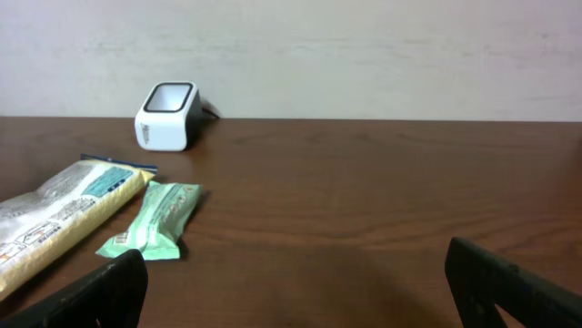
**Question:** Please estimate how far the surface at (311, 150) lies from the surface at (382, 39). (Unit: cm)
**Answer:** 23.3 cm

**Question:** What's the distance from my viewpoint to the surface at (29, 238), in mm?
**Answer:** 274 mm

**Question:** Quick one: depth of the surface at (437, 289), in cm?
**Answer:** 25.9 cm

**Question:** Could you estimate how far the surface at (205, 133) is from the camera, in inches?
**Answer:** 21.6 in

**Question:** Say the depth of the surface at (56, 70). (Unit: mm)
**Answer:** 585 mm

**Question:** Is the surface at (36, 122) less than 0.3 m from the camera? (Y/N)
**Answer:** N

